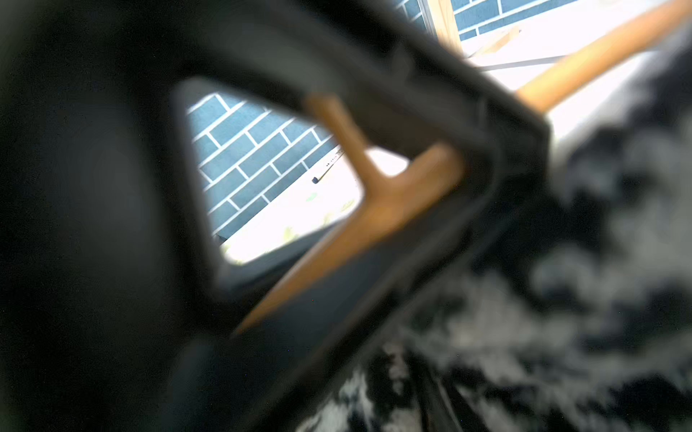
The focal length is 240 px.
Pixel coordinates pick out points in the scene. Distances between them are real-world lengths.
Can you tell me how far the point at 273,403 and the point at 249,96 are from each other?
0.137 ft

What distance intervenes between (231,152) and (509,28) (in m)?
0.565

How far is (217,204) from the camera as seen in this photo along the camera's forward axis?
525 mm

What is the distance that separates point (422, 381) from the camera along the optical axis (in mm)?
79

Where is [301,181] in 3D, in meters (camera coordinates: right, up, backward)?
(-0.095, 0.079, -0.484)

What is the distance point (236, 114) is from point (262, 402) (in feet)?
1.835

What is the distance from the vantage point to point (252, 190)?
54.7cm

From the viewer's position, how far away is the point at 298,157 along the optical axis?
0.569 metres

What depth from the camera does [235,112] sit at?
49.0 centimetres

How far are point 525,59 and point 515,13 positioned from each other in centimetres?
24.2

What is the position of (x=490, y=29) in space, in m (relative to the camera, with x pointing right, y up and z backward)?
(0.306, 0.396, -0.527)

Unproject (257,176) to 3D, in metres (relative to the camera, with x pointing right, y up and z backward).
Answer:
(-0.206, 0.100, -0.542)

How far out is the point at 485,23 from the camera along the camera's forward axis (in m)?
0.524

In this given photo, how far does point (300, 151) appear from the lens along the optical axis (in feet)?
1.858

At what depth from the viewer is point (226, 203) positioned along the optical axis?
0.532 meters

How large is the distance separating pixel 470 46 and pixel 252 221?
1.775 ft

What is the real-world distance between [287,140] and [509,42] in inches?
17.34

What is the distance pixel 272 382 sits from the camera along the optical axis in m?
0.032
